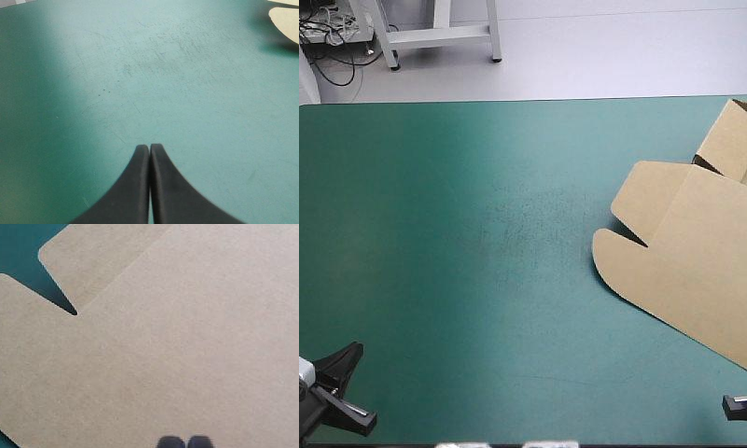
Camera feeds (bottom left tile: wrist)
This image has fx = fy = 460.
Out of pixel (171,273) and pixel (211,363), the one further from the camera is pixel (171,273).
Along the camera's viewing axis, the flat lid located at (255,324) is 12.9 inches out.
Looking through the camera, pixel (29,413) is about 12.6 inches away.
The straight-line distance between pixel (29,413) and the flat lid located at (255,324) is 6.7 inches.
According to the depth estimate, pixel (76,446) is 11.8 inches from the camera.
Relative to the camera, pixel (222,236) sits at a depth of 15.0 inches.
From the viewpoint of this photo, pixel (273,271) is 13.9 inches away.
